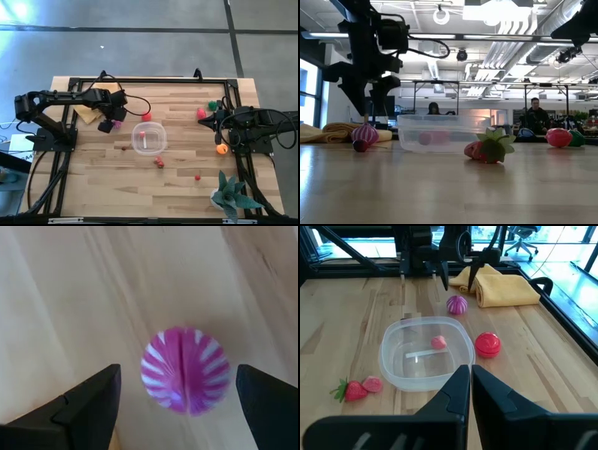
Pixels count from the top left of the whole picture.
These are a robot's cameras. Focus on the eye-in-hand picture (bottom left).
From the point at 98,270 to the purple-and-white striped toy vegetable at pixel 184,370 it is 92 mm.
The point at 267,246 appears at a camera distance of 149 mm.
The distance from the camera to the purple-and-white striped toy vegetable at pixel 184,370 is 123 mm.
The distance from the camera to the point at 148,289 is 164 mm.
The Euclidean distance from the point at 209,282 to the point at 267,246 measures 42 mm.
